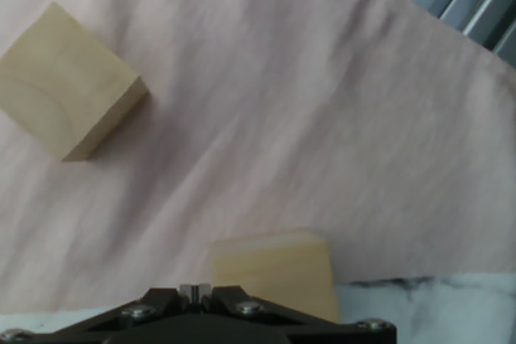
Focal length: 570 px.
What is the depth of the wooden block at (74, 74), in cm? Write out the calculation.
True size ≈ 5.8 cm
Opposite edges: (25, 128), (102, 44)
Size in the image = sqrt((102 - 25)^2 + (128 - 44)^2) = 114 px
Depth = focal length * true size / size in the image = 570 * 5.8 / 114 = 29.0 cm
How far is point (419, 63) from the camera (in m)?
0.355
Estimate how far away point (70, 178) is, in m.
0.348
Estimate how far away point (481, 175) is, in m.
0.351
